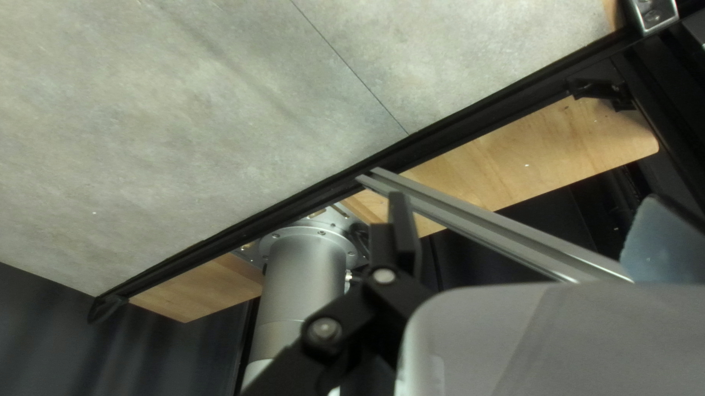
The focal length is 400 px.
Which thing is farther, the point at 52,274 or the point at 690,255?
the point at 52,274

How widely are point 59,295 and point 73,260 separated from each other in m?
0.099

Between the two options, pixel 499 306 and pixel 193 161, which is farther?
pixel 193 161

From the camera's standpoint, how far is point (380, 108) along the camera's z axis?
329 millimetres

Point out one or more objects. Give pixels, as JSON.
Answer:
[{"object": "grey metal bar", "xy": [484, 224]}]

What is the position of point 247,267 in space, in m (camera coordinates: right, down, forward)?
(-0.141, 0.093, 0.546)

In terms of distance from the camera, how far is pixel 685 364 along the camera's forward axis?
6.5 centimetres

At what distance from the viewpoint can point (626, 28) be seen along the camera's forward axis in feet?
0.864

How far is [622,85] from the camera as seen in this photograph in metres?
0.263

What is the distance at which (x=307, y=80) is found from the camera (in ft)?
1.023

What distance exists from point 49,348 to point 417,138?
2.008 ft

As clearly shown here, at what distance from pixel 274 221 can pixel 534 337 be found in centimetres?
38.9

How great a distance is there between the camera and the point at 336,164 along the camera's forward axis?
38.3 centimetres

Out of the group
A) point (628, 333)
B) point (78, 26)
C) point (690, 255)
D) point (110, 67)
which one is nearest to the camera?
point (628, 333)

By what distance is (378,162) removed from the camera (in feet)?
1.195

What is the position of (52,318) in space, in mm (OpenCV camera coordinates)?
(-446, 178, 591)

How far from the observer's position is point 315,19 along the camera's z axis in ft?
0.895

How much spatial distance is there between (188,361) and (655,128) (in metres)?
0.778
